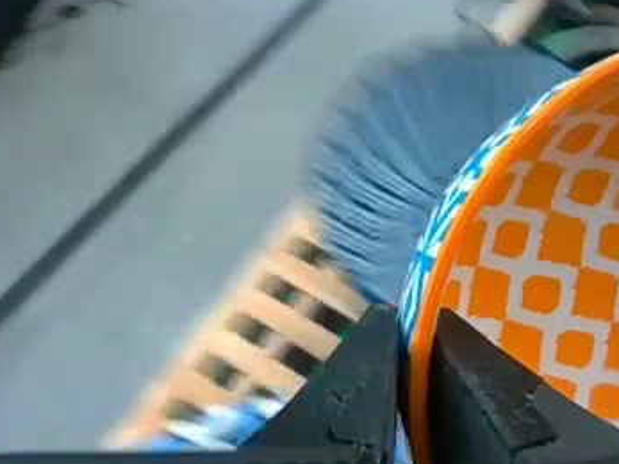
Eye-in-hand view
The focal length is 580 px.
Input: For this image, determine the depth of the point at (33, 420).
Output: ~4.3 ft.
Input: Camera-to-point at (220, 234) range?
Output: ~4.8 ft.
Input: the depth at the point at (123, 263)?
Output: ~4.8 ft.
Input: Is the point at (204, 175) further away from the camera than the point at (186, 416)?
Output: Yes.
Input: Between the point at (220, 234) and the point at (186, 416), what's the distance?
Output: ~3.9 ft.
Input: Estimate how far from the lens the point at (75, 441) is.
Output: ~4.1 ft.
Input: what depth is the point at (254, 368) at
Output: ~1.0 ft.
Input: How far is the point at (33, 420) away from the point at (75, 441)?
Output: ~0.4 ft.
